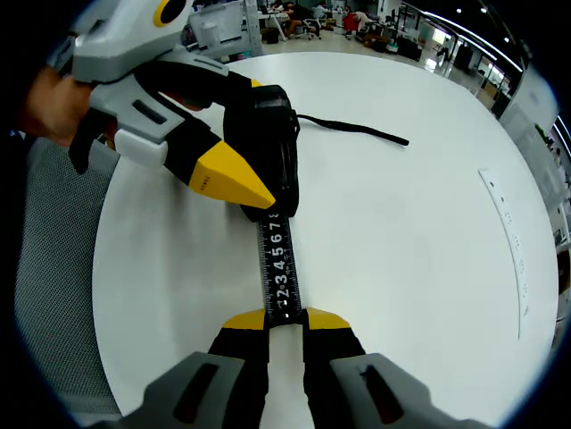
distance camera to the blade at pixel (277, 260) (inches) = 4.8
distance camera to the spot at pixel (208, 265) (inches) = 5.5
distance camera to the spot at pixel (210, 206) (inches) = 6.4
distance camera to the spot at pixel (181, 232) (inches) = 6.1
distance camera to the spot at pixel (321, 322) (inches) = 3.4
